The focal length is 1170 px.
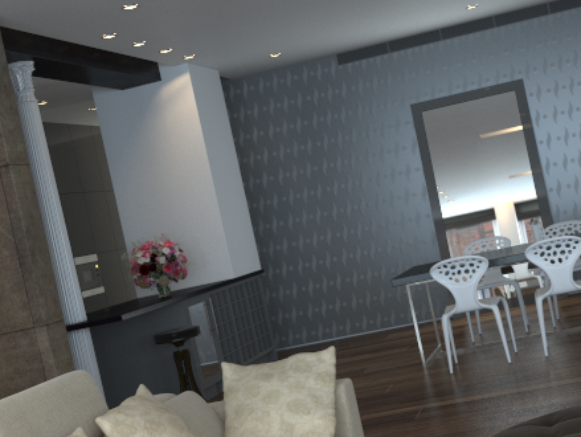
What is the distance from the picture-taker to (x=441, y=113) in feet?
40.3

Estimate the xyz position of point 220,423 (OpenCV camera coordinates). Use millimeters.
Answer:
(-304, 891, 5121)

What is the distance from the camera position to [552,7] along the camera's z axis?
11964mm

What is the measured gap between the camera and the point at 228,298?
430 inches

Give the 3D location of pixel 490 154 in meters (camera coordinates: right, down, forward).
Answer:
(2.08, -0.67, 12.12)

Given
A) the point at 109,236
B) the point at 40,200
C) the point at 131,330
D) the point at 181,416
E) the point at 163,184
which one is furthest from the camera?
the point at 109,236

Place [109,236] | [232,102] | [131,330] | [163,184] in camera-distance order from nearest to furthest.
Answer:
[131,330]
[163,184]
[232,102]
[109,236]

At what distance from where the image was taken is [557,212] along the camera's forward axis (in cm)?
1204

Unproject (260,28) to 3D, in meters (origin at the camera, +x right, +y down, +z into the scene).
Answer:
(-0.25, -1.61, 10.02)

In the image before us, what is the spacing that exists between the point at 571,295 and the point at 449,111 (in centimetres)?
229

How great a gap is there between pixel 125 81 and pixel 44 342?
396 centimetres

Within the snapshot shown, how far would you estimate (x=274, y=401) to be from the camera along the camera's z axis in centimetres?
495

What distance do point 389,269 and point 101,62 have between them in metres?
4.18

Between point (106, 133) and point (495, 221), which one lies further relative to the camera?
point (495, 221)

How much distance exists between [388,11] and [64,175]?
4.64m

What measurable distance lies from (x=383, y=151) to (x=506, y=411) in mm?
6082

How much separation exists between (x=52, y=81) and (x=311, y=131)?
316 centimetres

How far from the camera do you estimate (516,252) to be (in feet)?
29.9

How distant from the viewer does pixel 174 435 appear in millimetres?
4295

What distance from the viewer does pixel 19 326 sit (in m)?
7.35

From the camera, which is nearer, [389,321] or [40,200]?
[40,200]

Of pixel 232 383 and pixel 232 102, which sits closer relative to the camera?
pixel 232 383

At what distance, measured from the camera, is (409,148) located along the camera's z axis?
1241 cm
